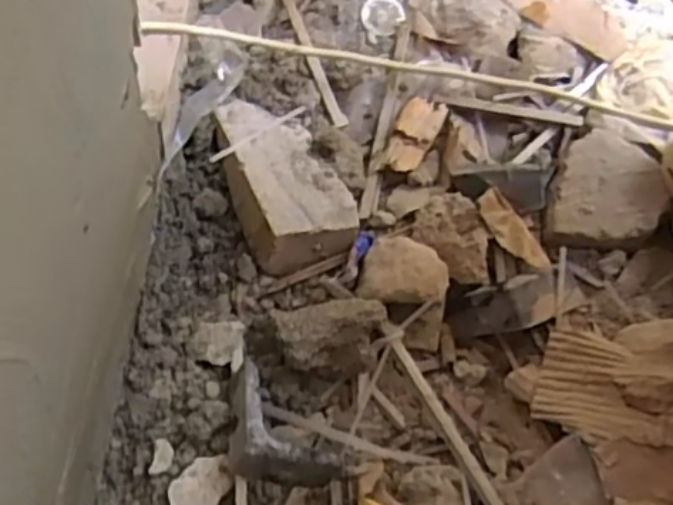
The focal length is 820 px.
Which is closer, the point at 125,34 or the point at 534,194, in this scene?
the point at 125,34

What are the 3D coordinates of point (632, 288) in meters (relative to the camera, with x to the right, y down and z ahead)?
(0.224, 0.027, 0.642)

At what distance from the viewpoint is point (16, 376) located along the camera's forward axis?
0.356 metres

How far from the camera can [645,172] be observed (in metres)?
0.655

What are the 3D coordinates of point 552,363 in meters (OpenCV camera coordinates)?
(0.153, 0.079, 0.596)

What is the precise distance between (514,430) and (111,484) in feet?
0.950

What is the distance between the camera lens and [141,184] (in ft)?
1.876

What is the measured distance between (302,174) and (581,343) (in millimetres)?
238

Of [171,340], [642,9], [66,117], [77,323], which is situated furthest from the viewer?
[642,9]

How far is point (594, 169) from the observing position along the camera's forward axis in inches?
25.85

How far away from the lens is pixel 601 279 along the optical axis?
64.3cm

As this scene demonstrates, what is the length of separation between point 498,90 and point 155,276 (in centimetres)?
32.1

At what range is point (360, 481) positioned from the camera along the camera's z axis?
1.829ft

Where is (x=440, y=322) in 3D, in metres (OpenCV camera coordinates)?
(0.079, 0.053, 0.635)

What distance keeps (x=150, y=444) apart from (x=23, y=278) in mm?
257

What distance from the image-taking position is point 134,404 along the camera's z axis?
0.590m

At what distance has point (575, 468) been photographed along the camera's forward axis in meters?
0.553

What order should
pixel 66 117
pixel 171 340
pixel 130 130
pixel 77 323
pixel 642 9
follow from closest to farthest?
pixel 66 117, pixel 77 323, pixel 130 130, pixel 171 340, pixel 642 9

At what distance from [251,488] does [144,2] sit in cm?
38.1

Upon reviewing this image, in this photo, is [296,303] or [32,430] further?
[296,303]

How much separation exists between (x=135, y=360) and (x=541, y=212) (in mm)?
334

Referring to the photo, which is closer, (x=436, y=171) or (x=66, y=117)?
(x=66, y=117)

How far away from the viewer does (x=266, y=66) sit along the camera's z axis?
2.288 ft
